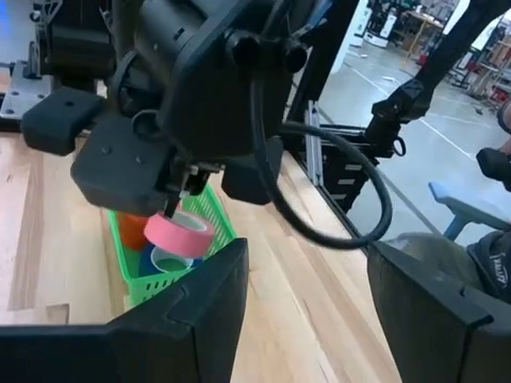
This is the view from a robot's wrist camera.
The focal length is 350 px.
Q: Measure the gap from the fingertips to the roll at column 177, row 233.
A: Something like 11cm.
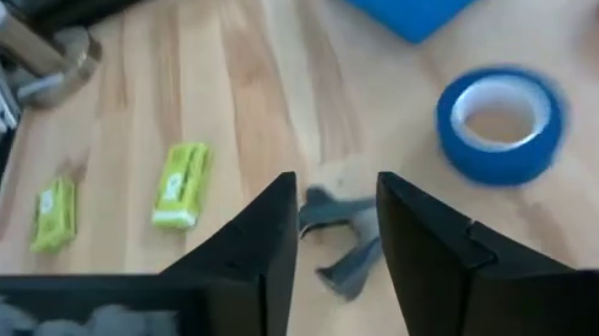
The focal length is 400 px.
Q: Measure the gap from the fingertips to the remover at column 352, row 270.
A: Something like 10cm.
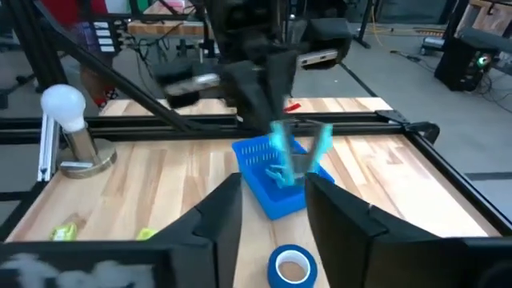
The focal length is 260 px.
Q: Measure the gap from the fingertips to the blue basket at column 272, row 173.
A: Something like 35cm.
